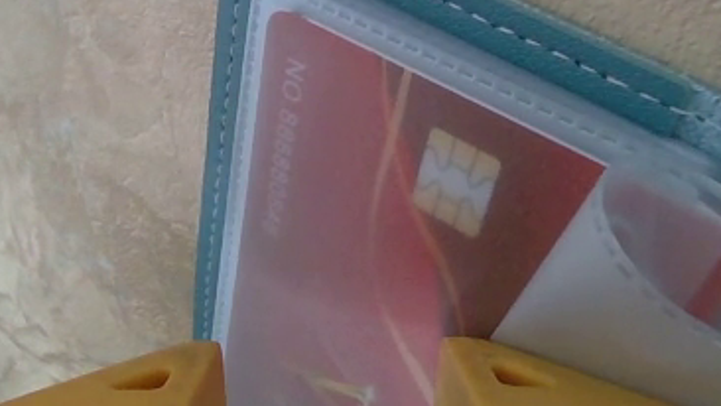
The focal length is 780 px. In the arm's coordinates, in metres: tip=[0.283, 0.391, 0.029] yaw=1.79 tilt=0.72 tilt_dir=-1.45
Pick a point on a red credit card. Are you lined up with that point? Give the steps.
Red credit card: pixel (375, 278)
Going straight down, the gripper lands at: (376, 340)
Offset right in the picture ~ 0.000 m
Offset up in the picture ~ 0.010 m
Picture right, in the arm's axes = (cos(yaw), sin(yaw)) = (cos(1.79), sin(1.79)) = (-0.217, 0.976)
Picture up, in the arm's axes = (-sin(yaw), cos(yaw)) = (-0.976, -0.217)
Move = offset right * picture right + offset up * picture up = 0.000 * (-0.217, 0.976) + 0.010 * (-0.976, -0.217) = (-0.010, -0.002) m
New position = tip + move = (0.283, 0.391) + (-0.010, -0.002) = (0.273, 0.389) m
Distance to move = sqrt((-0.010)**2 + (-0.002)**2) = 0.010 m
Lined up (within 0.02 m)? 0.010 < 0.02, so yes
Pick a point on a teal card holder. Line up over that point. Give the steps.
Teal card holder: pixel (233, 101)
Going straight down, the gripper lands at: (376, 340)
Offset right in the picture ~ -0.027 m
Offset up in the picture ~ 0.026 m
Picture right, in the arm's axes = (cos(yaw), sin(yaw)) = (cos(1.79), sin(1.79)) = (-0.217, 0.976)
Picture up, in the arm's axes = (-sin(yaw), cos(yaw)) = (-0.976, -0.217)
Move = offset right * picture right + offset up * picture up = -0.027 * (-0.217, 0.976) + 0.026 * (-0.976, -0.217) = (-0.020, -0.032) m
New position = tip + move = (0.283, 0.391) + (-0.020, -0.032) = (0.263, 0.359) m
Distance to move = sqrt((-0.020)**2 + (-0.032)**2) = 0.038 m
Already lined up (within 0.02 m)? 0.038 >= 0.02, so no
